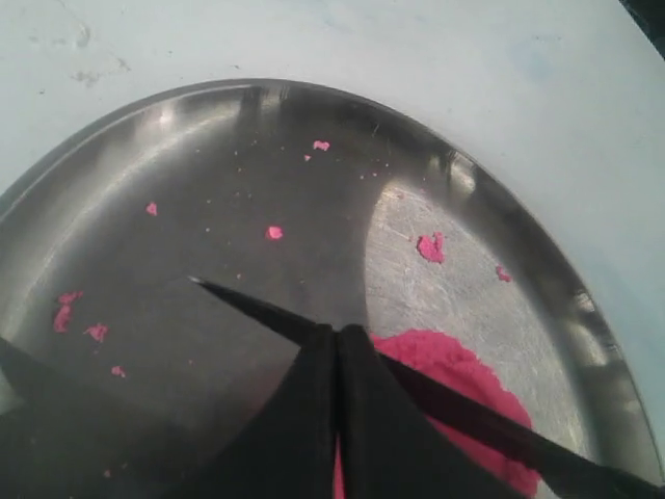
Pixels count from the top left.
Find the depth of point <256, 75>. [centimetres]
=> Looks like 22 centimetres.
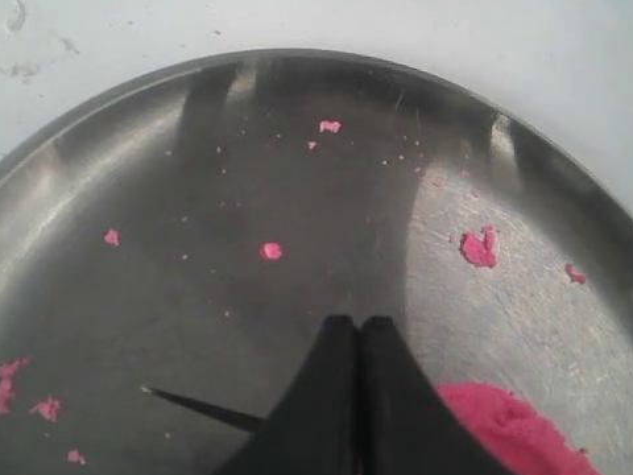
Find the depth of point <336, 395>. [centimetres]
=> Looks like 9 centimetres.
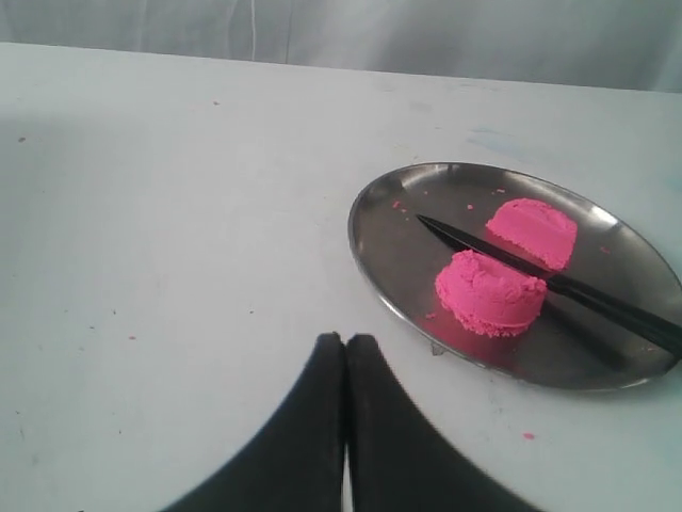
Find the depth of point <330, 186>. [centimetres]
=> Looks like 49 centimetres.
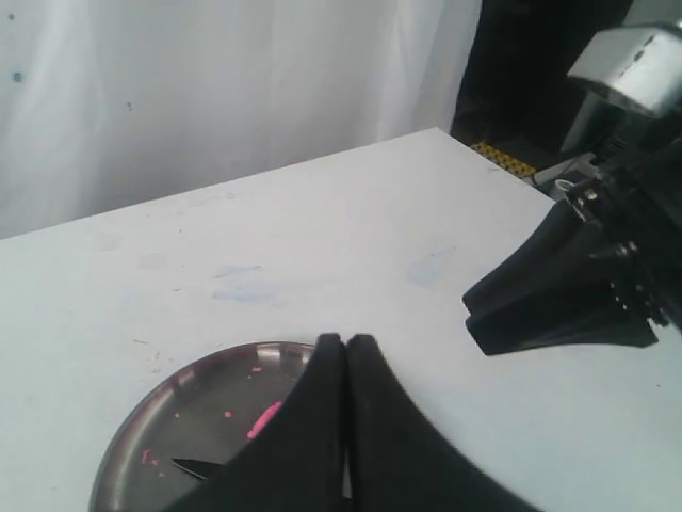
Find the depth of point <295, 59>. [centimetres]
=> Looks like 83 centimetres.
